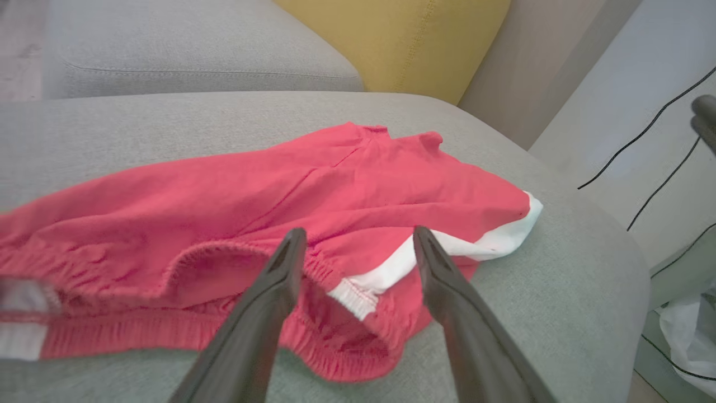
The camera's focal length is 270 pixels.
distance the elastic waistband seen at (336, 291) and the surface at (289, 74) Around 50.7 centimeters, point to point.
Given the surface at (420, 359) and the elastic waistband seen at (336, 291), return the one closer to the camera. It looks like the elastic waistband seen at (336, 291) is nearer.
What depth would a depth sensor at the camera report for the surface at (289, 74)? Its depth is about 51.2 centimeters.
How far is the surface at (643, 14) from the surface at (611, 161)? Approximately 39.5 centimeters.
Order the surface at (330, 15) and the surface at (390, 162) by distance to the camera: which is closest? Pretty sure it's the surface at (390, 162).
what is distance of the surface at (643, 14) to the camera Around 66.3 centimeters.
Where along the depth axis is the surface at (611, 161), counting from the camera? 79.7 centimeters or so.
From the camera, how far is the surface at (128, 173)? About 12.1 centimeters.
